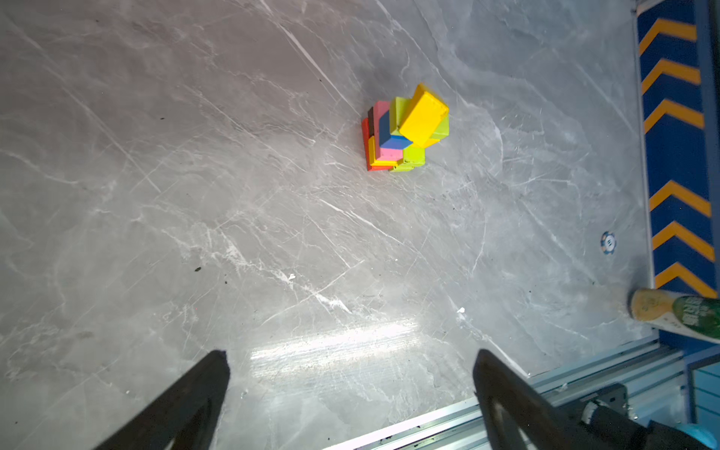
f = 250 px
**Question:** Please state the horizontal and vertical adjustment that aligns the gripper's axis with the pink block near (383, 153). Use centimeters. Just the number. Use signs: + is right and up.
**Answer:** [4.1, 2.3]

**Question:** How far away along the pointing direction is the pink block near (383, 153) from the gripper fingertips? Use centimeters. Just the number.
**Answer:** 22.4

